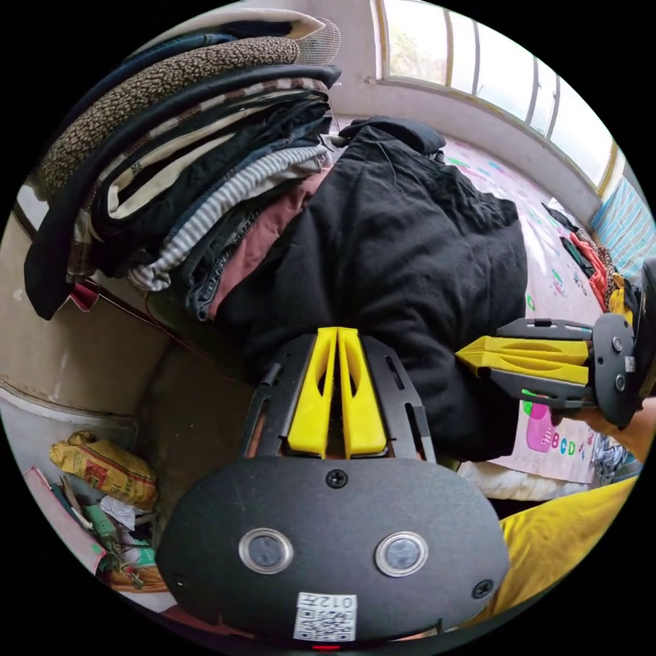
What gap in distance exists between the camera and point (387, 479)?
45 millimetres

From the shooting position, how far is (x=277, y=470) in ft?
0.156

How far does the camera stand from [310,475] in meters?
0.047

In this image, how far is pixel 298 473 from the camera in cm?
4.7

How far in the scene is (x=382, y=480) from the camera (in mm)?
45

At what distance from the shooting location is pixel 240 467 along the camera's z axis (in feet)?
0.155

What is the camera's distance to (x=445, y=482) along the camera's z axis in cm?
4.2

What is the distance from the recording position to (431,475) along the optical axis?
0.045 metres
